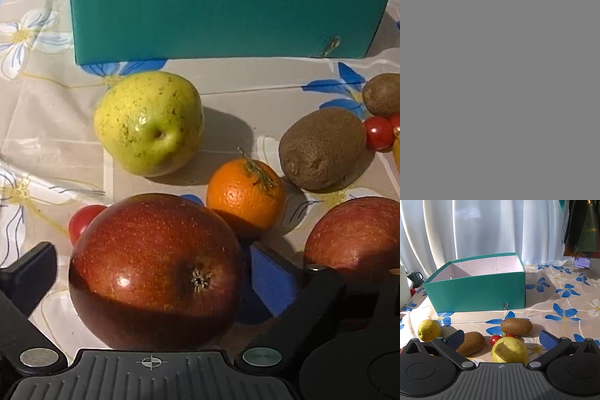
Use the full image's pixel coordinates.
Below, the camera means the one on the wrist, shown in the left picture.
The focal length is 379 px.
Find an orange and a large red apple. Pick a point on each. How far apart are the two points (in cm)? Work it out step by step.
Orange: pixel (244, 194), depth ~ 17.7 cm
Large red apple: pixel (155, 270), depth ~ 11.2 cm
Offset across the image ~ 4.6 cm
Depth offset = 17.7 - 11.2 = 6.5 cm
Distance = sqrt(offset across the image**2 + depth offset**2) = sqrt(4.6**2 + 6.5**2) = 8.0 cm
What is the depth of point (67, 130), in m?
0.243
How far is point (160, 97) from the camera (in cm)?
18.5
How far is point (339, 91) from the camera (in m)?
0.291
